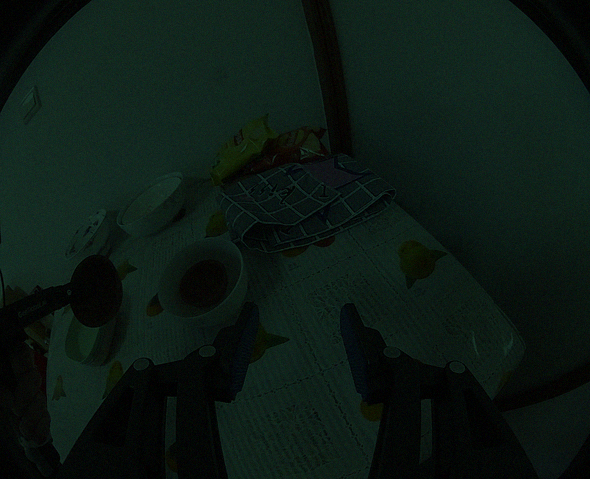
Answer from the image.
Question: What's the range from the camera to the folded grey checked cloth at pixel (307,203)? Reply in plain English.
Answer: The camera sees the folded grey checked cloth at pixel (307,203) at a depth of 0.36 metres.

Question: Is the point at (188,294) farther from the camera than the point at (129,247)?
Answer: no

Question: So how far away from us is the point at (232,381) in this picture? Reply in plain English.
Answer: The depth of the point at (232,381) is 0.07 metres.

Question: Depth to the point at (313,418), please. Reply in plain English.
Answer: Seen from the camera, the point at (313,418) lies at a depth of 0.19 metres.

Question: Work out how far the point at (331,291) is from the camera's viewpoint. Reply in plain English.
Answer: The range from the camera to the point at (331,291) is 0.28 metres.

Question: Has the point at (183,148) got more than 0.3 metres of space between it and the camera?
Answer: yes

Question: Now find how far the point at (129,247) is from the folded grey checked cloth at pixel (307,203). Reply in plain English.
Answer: The segment joining the folded grey checked cloth at pixel (307,203) and the point at (129,247) has a length of 0.43 metres.

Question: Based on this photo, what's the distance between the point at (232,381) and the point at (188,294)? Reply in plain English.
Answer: A straight line from the point at (232,381) to the point at (188,294) would be 0.24 metres long.

